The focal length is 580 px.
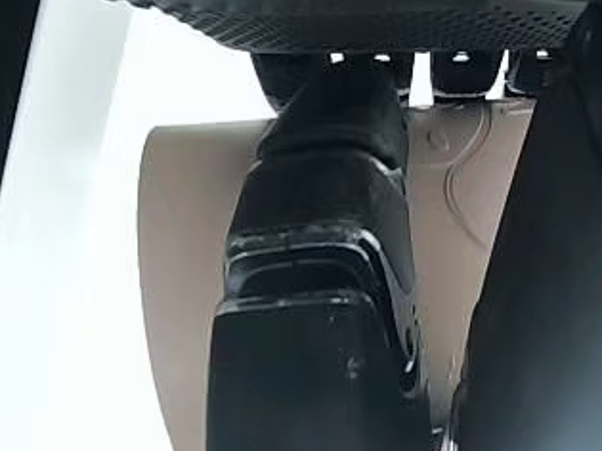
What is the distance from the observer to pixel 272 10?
6.5 centimetres

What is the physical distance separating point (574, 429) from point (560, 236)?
2.4cm

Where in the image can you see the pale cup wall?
(178, 251)

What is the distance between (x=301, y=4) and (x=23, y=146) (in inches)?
10.09

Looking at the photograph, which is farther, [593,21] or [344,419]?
[344,419]

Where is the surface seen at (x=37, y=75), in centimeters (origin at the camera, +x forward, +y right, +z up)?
(27.9, -11.4, 6.8)

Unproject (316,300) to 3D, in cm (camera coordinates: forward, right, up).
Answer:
(7.5, 0.2, -0.9)

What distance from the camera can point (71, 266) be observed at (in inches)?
12.02

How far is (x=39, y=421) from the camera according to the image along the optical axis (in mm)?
335

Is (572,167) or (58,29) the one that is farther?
(58,29)

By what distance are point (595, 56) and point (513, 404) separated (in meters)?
0.044

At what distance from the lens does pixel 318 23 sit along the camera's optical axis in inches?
3.23

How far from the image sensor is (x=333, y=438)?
7.6 centimetres

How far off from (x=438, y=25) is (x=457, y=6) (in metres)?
0.021

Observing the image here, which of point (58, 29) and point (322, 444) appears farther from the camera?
point (58, 29)

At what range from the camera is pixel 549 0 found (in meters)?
0.069

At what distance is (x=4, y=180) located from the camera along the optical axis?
0.965ft

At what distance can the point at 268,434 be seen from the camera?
0.077 metres
